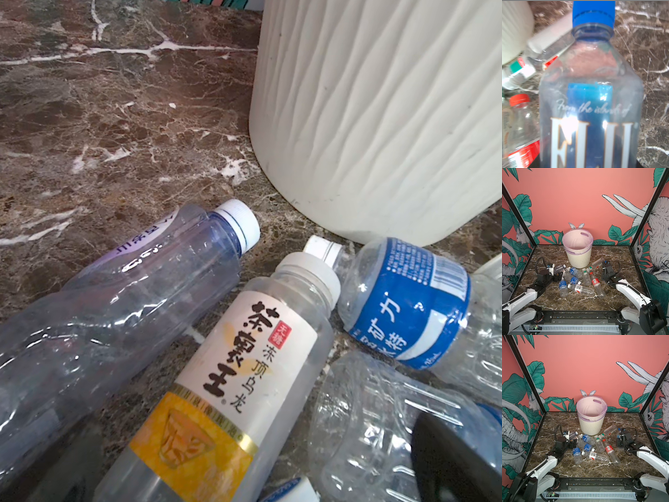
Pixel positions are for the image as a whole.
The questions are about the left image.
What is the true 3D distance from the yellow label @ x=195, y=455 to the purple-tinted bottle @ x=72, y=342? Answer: approximately 2.7 inches
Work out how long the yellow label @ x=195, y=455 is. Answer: approximately 1.7 inches
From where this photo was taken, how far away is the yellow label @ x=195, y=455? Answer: approximately 5.0 inches
